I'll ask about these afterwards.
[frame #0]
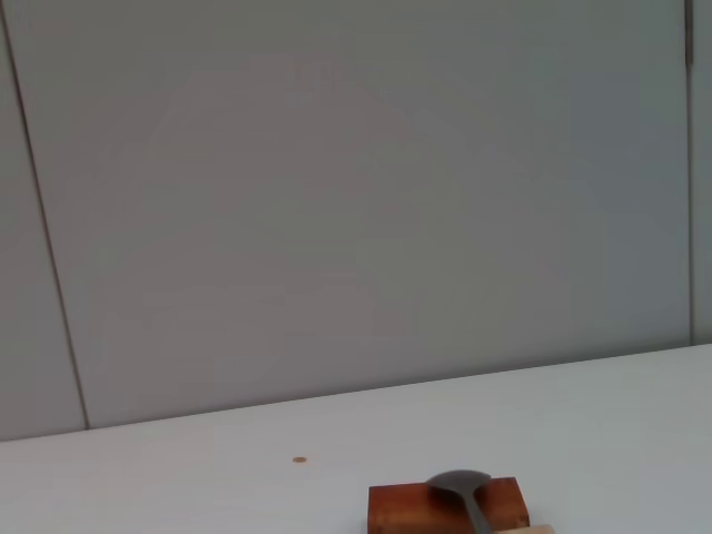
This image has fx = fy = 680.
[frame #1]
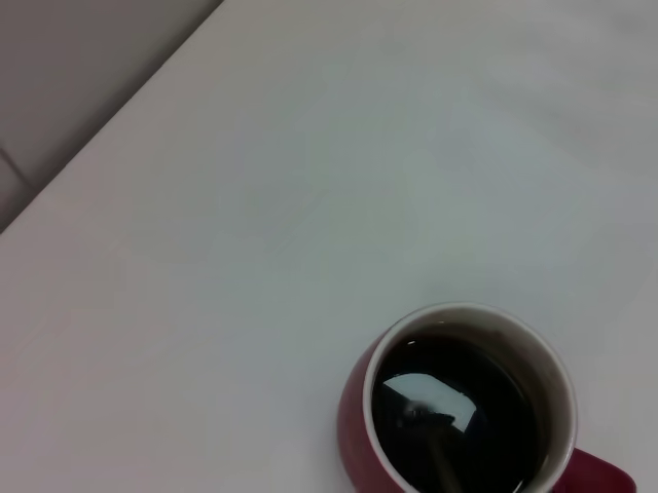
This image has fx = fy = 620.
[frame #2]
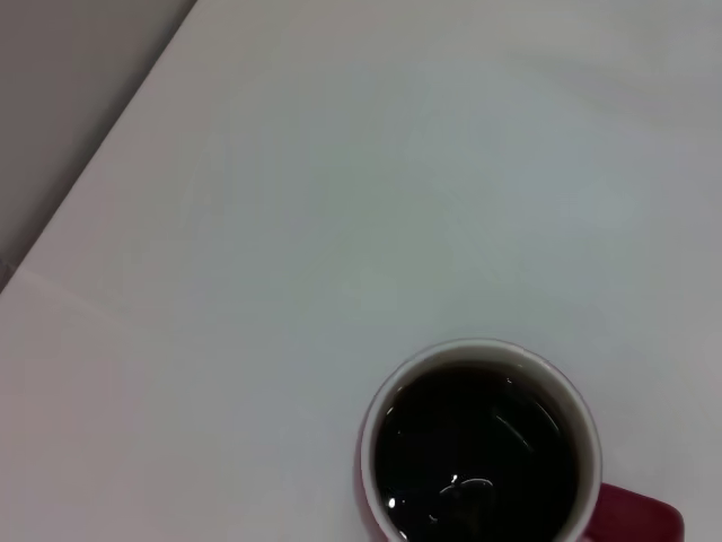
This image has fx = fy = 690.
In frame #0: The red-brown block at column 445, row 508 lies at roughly 10.1 in from the camera.
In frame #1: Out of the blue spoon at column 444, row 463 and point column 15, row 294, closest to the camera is the blue spoon at column 444, row 463.
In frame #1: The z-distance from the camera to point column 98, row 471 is 11.9 in.
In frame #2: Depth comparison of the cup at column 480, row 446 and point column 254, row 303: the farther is point column 254, row 303.
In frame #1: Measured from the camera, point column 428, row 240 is 14.0 in away.
